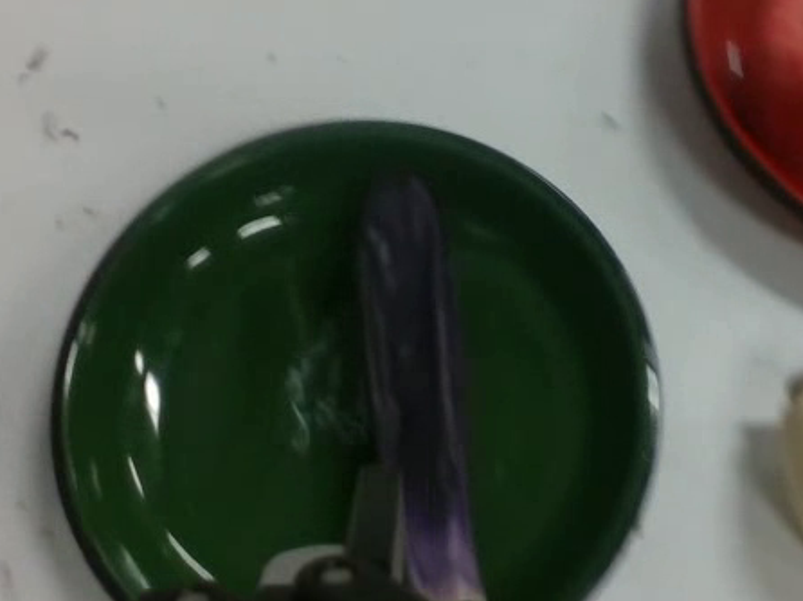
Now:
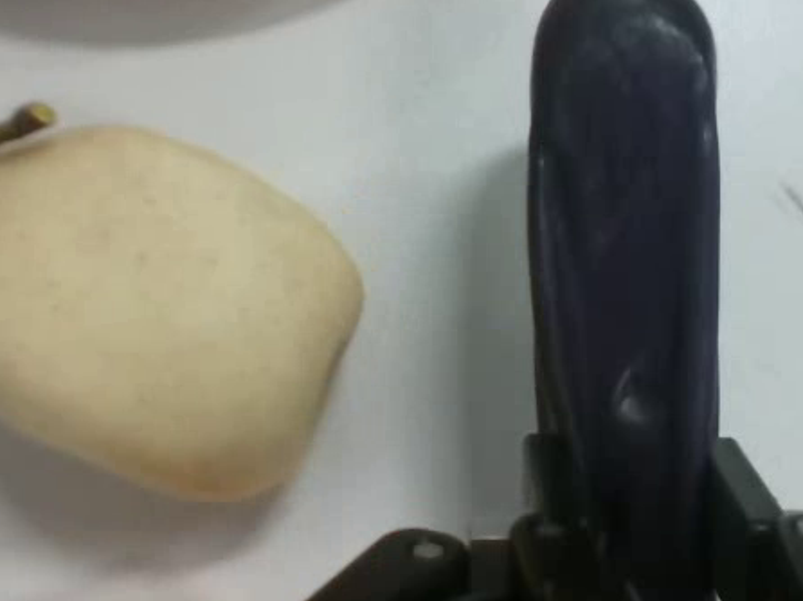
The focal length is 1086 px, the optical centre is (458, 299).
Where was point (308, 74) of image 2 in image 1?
out of view
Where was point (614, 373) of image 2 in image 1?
out of view
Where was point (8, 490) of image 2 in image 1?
[762, 569]
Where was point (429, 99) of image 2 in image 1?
out of view
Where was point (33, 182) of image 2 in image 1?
out of view
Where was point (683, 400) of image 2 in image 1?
out of view
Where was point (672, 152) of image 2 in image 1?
out of view
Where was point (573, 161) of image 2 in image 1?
out of view
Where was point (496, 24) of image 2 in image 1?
out of view
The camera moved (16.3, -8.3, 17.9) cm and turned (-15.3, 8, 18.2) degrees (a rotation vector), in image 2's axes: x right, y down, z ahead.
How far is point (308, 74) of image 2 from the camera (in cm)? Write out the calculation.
Same point in image 1: out of view, so can't triangulate
Estimated depth ≈ 26.3 cm
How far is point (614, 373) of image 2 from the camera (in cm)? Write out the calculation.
Same point in image 1: out of view, so can't triangulate
Estimated depth ≈ 17.4 cm
